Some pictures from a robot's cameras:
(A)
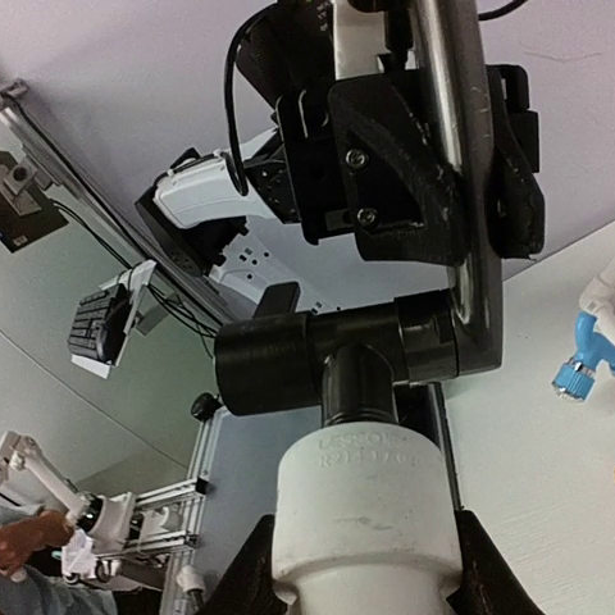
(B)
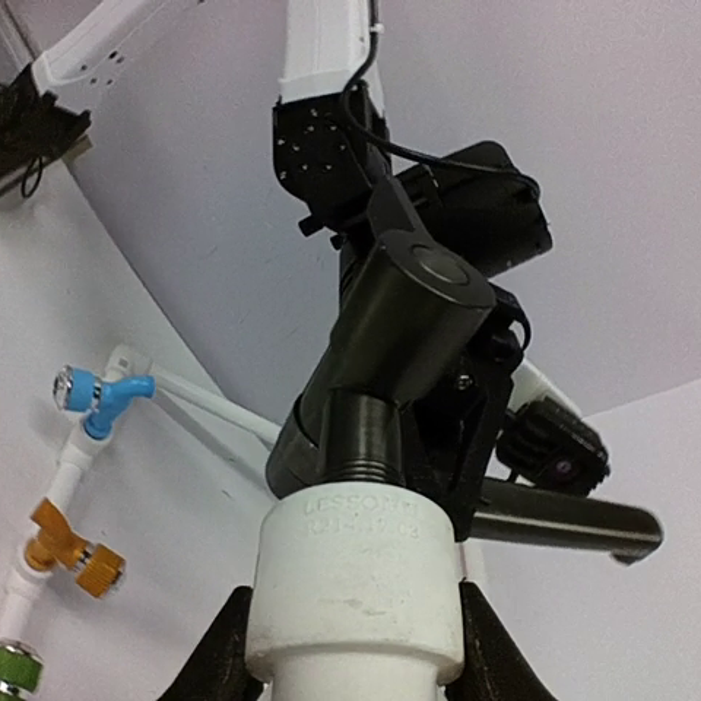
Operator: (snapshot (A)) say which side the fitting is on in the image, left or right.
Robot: right
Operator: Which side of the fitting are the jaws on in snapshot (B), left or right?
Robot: right
